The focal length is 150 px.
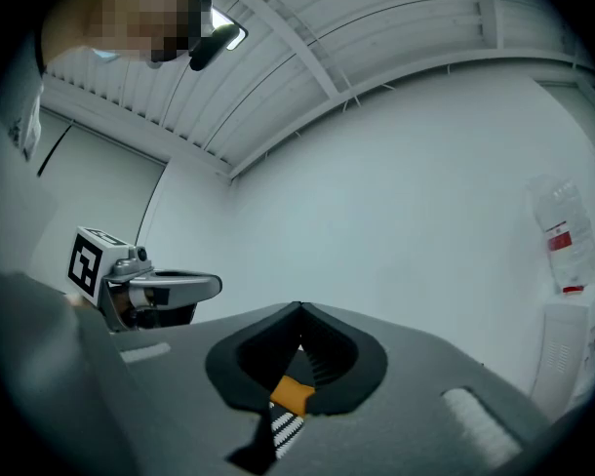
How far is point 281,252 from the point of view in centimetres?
117.3

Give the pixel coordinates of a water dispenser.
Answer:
(567, 349)

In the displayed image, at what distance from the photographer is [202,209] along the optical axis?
1730mm

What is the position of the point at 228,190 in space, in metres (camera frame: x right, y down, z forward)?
(-1.051, -0.718, 2.077)

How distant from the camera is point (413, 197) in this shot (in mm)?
664

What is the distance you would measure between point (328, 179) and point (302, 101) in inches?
38.58

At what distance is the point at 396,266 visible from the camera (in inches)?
25.70

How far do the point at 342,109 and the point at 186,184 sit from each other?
2026 mm

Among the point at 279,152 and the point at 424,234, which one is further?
the point at 279,152

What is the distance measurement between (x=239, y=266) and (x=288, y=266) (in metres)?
0.687

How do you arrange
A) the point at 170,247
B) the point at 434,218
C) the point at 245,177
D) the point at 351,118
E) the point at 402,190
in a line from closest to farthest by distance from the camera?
the point at 434,218 < the point at 402,190 < the point at 351,118 < the point at 170,247 < the point at 245,177

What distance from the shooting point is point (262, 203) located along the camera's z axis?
1.517 metres

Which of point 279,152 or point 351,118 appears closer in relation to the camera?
point 351,118

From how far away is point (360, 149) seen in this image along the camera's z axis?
945mm

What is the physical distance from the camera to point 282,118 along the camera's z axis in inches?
54.18

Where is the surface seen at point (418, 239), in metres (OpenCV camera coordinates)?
(0.605, 0.010, 0.609)

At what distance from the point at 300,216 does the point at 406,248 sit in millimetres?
756

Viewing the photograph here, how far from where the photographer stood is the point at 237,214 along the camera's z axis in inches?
71.79
